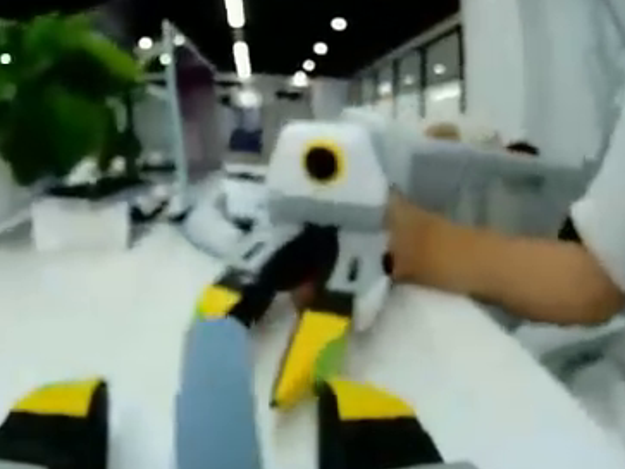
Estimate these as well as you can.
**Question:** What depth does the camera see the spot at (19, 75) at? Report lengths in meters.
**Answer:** 0.230 m.

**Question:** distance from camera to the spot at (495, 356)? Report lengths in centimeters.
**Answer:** 21.1 cm.

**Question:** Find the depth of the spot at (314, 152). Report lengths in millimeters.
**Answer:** 214 mm.

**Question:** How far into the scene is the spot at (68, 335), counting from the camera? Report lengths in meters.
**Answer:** 0.172 m.

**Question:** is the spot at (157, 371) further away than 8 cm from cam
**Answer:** Yes.

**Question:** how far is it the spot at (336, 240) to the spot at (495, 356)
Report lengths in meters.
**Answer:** 0.133 m.

